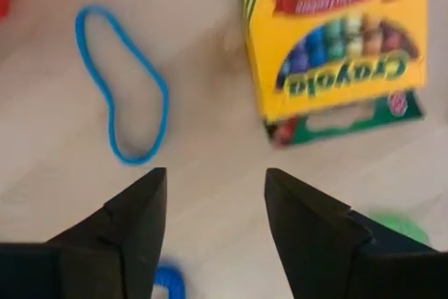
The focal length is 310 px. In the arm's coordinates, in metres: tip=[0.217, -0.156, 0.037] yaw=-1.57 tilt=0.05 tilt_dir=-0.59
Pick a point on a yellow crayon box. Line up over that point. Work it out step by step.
Yellow crayon box: at (336, 2)
Where the gripper would land: (204, 136)
Error right in the image ≈ 0.052 m
Error up in the image ≈ 0.061 m
Image right, in the arm's axes = (cos(yaw), sin(yaw)) = (cos(-1.57), sin(-1.57)) = (0.001, -1.000)
Image up, in the arm's axes = (-sin(yaw), cos(yaw)) = (1.000, 0.001)
Move = error right × image right + error up × image up = 0.052 × (0.001, -1.000) + 0.061 × (1.000, 0.001) = (0.061, -0.052) m
Goal = tip + move = (0.217, -0.156) + (0.061, -0.052) = (0.278, -0.208) m
Distance to move = √(0.061² + (-0.052)²) = 0.080 m
Lined up before the move (within 0.02 m)? 0.080 ≥ 0.02, so no
